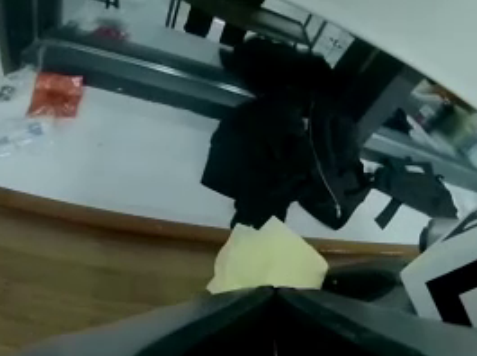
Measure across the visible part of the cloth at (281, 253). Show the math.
Physical size ≈ 7.4 cm
Edges: (216, 257), (319, 252)
Size in pixels = √((319 - 216)² + (257 - 252)²) = 103 px
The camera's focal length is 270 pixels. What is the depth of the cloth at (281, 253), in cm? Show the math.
Distance = focal length × physical size / size in pixels = 270 × 7.4 / 103 = 19.4 cm
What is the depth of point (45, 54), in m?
0.521
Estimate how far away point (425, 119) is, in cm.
128.3
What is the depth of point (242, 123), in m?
0.605
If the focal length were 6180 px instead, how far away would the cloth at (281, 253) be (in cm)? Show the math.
Distance = focal length × physical size / size in pixels = 6180 × 7.4 / 103 = 444.0 cm
